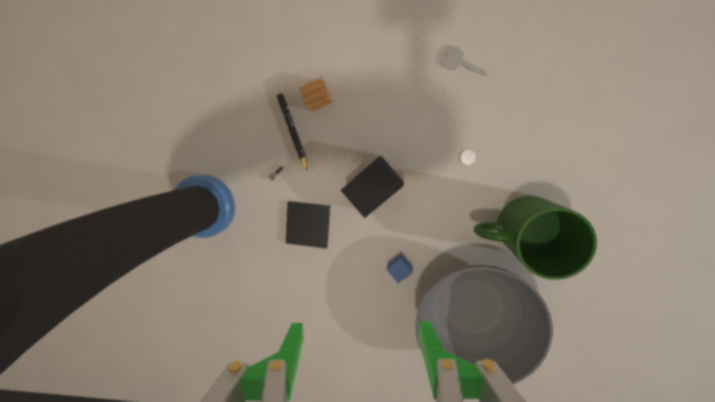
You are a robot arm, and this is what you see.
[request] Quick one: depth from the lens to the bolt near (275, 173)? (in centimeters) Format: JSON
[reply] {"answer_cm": 46.9}
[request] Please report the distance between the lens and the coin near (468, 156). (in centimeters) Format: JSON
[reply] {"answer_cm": 43.2}
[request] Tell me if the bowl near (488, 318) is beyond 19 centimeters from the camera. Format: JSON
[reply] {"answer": true}
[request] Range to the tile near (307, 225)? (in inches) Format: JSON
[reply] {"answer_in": 18.7}
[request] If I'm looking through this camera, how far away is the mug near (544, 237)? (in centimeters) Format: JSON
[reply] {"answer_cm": 43.1}
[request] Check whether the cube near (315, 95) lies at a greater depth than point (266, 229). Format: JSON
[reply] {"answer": false}
